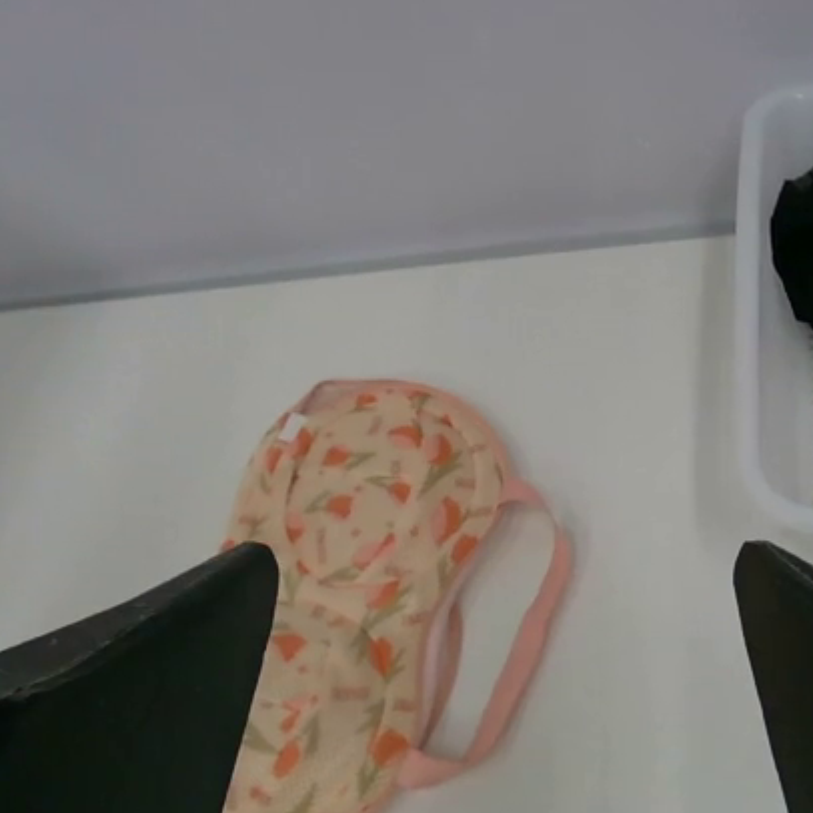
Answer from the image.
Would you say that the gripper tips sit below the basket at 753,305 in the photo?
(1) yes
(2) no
(1) yes
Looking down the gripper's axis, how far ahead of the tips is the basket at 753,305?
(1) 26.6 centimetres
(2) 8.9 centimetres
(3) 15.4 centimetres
(1) 26.6 centimetres
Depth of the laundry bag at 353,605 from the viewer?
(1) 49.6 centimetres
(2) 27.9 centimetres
(1) 49.6 centimetres
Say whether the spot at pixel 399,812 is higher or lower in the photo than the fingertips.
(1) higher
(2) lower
(2) lower
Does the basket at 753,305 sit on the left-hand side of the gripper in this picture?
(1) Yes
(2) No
(2) No
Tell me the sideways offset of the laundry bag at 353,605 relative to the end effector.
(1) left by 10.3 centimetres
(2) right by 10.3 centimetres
(1) left by 10.3 centimetres
